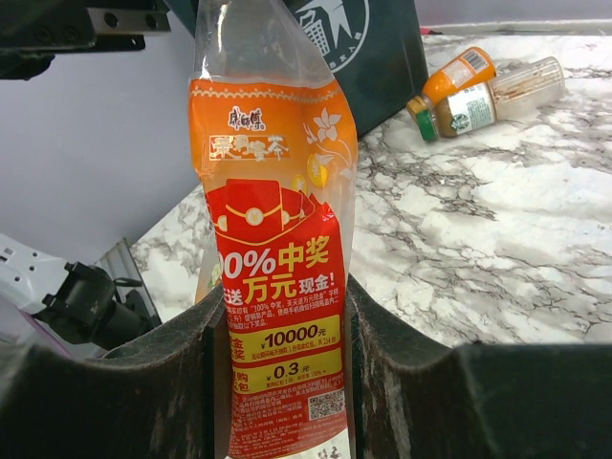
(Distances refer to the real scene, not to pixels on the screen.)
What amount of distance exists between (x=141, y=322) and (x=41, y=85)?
0.425 meters

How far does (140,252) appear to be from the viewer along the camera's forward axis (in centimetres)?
71.9

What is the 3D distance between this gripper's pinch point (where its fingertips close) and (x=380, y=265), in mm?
301

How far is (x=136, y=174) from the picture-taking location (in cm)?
74.6

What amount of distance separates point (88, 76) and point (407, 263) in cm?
61.8

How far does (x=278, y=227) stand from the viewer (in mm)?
101

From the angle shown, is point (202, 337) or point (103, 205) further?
point (103, 205)

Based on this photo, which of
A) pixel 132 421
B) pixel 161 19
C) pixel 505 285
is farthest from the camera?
pixel 505 285

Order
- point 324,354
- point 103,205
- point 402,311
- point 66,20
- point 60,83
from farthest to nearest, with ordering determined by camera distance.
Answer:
point 103,205 → point 60,83 → point 402,311 → point 66,20 → point 324,354

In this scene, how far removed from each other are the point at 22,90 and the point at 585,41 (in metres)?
0.847

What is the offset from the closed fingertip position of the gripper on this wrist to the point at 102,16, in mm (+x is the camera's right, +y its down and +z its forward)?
(-81, -110, 6)

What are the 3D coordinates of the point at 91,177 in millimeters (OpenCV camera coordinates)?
(-413, -104, 705)

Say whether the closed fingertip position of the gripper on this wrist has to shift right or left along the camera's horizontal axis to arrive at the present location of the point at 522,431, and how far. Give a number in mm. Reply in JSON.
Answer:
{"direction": "right", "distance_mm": 23}

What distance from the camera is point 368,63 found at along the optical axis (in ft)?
1.719

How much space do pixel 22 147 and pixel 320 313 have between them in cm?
73.4

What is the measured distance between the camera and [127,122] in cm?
70.1

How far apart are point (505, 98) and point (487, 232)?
18.1cm

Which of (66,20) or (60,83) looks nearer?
(66,20)

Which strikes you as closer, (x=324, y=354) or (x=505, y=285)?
(x=324, y=354)

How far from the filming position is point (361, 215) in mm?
499

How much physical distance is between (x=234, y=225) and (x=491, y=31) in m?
0.724

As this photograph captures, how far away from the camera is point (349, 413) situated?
100mm

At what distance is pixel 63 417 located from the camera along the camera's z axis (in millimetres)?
41

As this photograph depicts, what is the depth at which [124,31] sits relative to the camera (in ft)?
0.541

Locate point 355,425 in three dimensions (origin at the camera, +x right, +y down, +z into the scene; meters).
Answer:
(0.011, 0.045, 0.087)

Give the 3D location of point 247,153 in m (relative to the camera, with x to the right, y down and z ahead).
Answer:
(-0.016, -0.021, 0.100)

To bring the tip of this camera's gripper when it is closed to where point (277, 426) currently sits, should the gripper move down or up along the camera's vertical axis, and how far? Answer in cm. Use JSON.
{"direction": "down", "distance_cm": 3.9}
